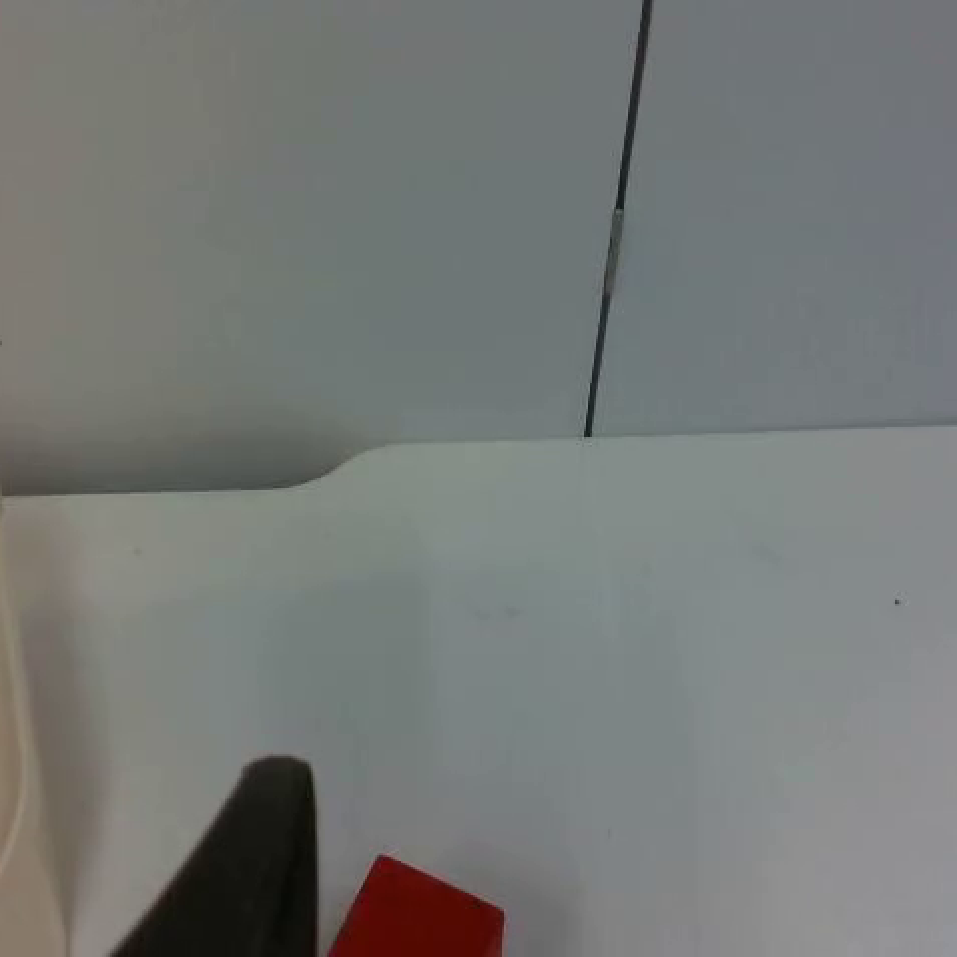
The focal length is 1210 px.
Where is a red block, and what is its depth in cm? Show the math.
Pixel: (405, 916)
Edges: (353, 907), (493, 907)
Apparent size = 493 − 353 = 140 px
Physical size ≈ 4.9 cm
Distance from the camera = focal length × physical size ÷ apparent size = 1210 × 4.9 ÷ 140 = 42.4 cm
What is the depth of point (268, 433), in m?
0.636
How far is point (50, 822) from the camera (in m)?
0.507
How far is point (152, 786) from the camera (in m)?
0.516
